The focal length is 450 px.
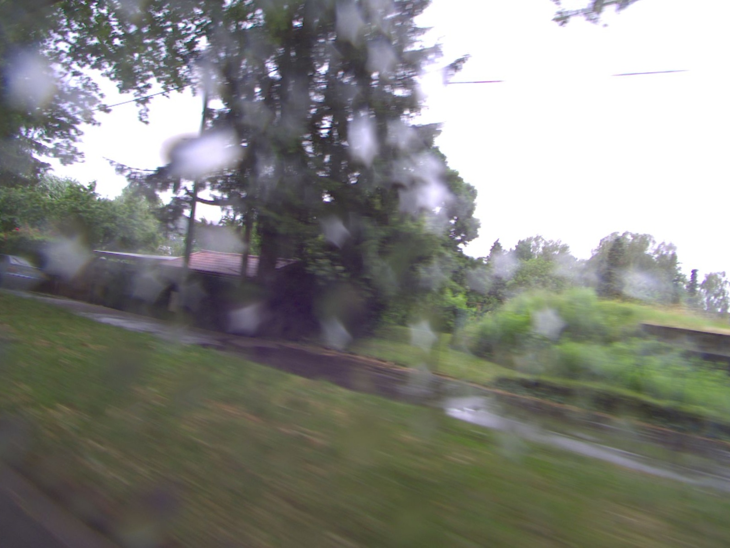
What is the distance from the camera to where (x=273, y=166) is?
1193 cm

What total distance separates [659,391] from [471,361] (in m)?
5.46

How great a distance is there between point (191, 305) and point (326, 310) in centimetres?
461

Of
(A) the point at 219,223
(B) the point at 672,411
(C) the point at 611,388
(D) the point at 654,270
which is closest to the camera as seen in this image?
(B) the point at 672,411

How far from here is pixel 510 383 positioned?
32.7ft

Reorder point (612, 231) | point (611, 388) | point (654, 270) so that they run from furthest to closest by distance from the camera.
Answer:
1. point (612, 231)
2. point (654, 270)
3. point (611, 388)

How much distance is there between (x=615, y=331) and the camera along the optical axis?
1350 centimetres

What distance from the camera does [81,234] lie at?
2700 cm

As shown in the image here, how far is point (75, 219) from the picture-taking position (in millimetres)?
26098

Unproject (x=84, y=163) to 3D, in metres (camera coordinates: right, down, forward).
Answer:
(-9.58, -3.64, 15.92)

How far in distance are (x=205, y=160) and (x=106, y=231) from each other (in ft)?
53.0

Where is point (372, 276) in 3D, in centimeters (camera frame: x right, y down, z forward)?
(20, 8, 1222)

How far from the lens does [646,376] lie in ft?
33.0

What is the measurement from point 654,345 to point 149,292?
17019 mm

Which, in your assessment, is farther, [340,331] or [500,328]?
[340,331]

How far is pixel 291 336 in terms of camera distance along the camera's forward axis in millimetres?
13287

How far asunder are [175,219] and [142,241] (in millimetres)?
13628

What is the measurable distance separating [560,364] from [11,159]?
129 ft

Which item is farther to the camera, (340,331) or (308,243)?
(340,331)

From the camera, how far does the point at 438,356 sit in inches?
558

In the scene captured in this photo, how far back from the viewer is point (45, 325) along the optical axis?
28.0 ft

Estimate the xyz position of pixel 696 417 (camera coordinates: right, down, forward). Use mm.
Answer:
(6214, 2577, 8120)

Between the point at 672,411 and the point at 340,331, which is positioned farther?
the point at 340,331
